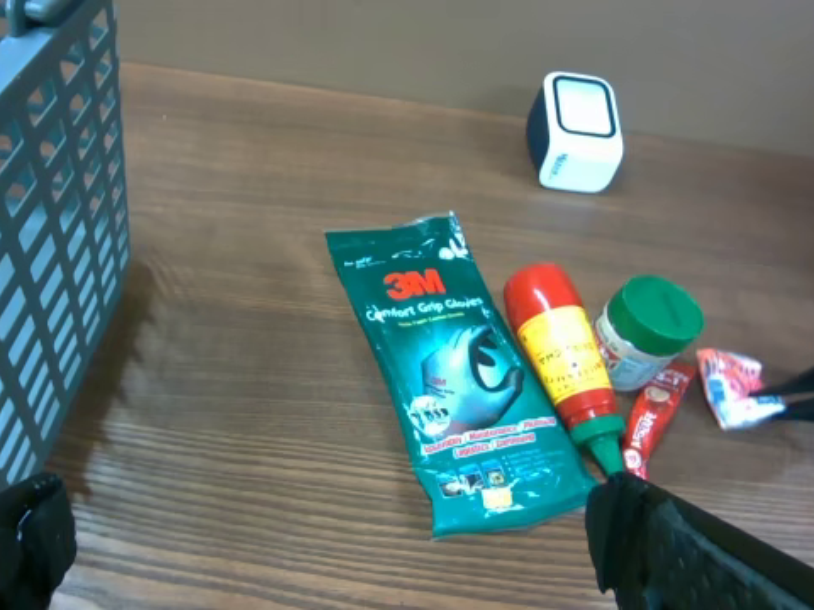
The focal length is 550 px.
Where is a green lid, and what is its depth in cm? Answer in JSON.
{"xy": [655, 314], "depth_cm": 42.6}
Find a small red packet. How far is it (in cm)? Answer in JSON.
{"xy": [663, 392], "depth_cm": 46.9}
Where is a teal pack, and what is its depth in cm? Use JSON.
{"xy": [497, 465], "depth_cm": 39.4}
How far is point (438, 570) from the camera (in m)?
0.366
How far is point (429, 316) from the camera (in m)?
0.482
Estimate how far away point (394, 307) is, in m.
0.483
